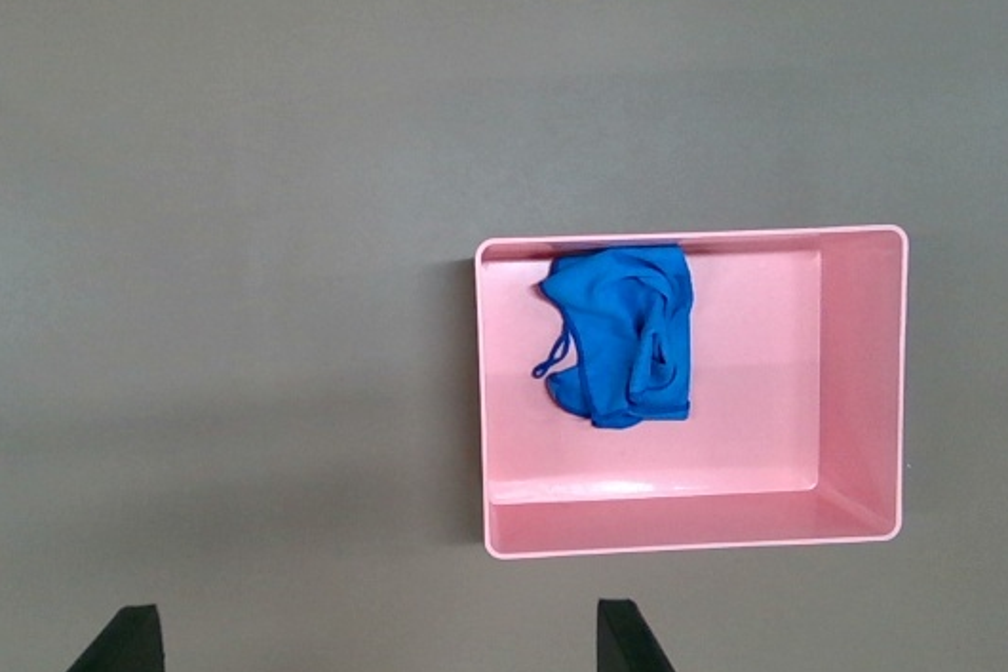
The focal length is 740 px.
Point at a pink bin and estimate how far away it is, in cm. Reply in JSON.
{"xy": [786, 457], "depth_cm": 66.4}
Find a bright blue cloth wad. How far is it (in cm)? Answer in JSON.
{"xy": [624, 297], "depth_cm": 60.3}
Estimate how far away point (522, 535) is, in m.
0.60
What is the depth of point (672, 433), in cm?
66.1
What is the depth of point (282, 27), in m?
0.62
